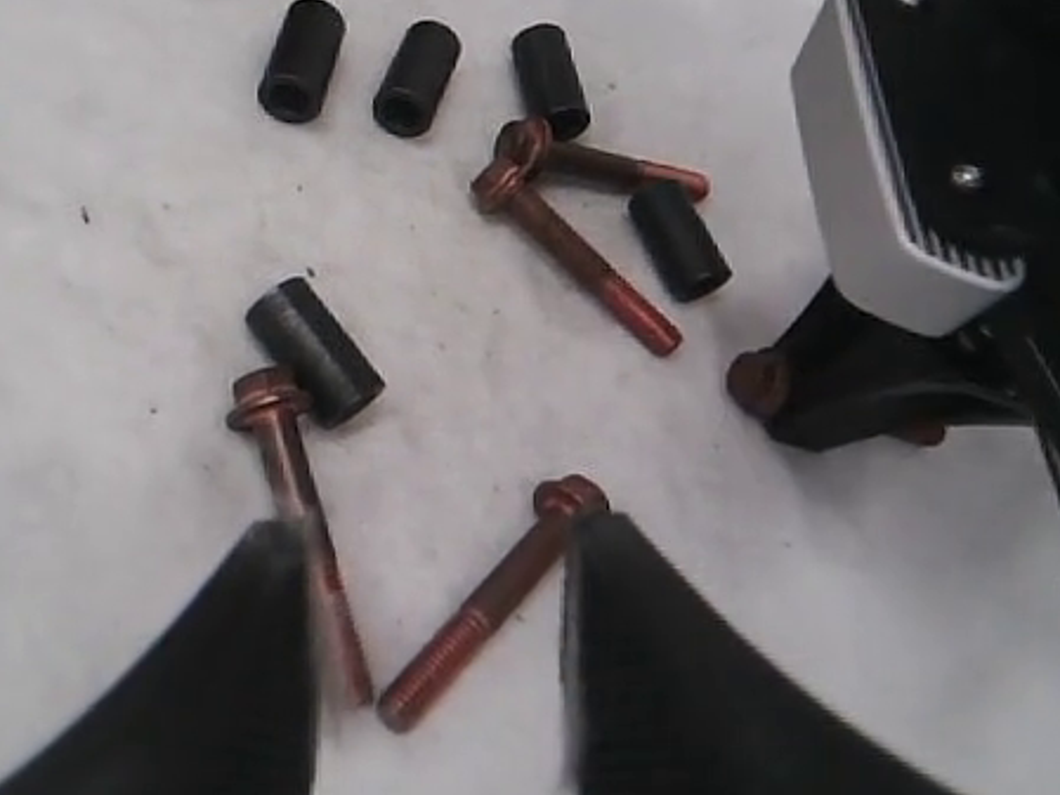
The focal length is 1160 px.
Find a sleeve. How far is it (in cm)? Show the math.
Location: (315, 347)
Edges: (267, 291), (358, 411)
Size in the image = √((358 - 267)² + (411 - 291)²) = 151 px
Real size ≈ 3.5 cm
Distance = focal length × real size / size in the image = 1160 × 3.5 / 151 = 26.9 cm
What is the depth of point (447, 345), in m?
0.30
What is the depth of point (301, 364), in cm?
26.6
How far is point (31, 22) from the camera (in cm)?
29.9
